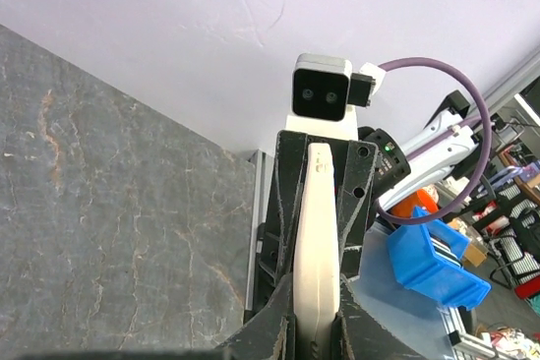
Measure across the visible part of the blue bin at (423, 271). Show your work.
Actual size ≈ 24.6 cm
Edges: (387, 239), (489, 284)
Apparent size = √((489 - 387)² + (284 - 239)²) = 111 px
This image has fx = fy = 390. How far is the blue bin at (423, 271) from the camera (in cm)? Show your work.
Depth = focal length · actual size / apparent size = 390 · 24.6 / 111 = 86.4 cm
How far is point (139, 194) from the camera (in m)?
0.534
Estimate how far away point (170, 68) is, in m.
0.662
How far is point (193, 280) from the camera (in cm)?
50.8
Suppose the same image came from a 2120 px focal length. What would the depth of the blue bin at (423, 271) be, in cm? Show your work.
Depth = focal length · actual size / apparent size = 2120 · 24.6 / 111 = 469.8 cm
